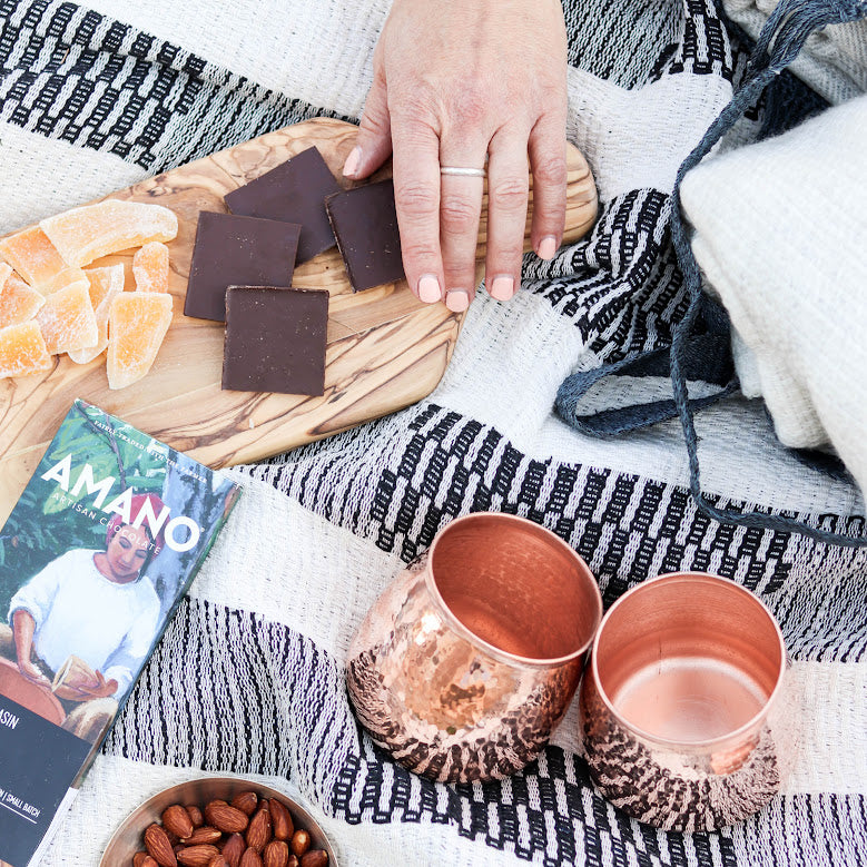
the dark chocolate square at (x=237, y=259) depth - 0.60 meters.
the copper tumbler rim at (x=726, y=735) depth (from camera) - 0.51 meters.
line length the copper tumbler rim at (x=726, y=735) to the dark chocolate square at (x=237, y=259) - 0.28 meters.
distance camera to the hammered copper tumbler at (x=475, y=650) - 0.50 meters.
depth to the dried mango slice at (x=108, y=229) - 0.60 meters.
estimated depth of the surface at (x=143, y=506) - 0.59 meters.
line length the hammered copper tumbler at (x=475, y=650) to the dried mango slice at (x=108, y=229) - 0.25 meters.
